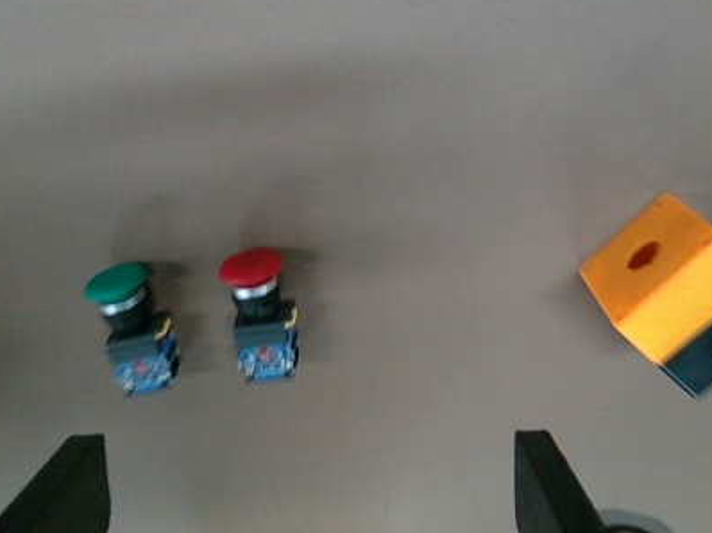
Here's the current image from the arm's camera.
keeping the gripper still, which horizontal direction in the frame should the green-capped button near (x=126, y=317) go to line up with it? Answer in JSON.

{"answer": "right"}

If the gripper wants to line up with the red button near (x=256, y=297), which way should it move laterally? Answer in JSON.

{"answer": "left"}

Judging by the camera view, is the orange square block near (x=684, y=288) within 0.6 m of the gripper's fingertips, straight-line? Answer in JSON.

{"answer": true}

gripper goes 0.2 m forward, fingertips past the red button near (x=256, y=297)? Answer in JSON.

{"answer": false}

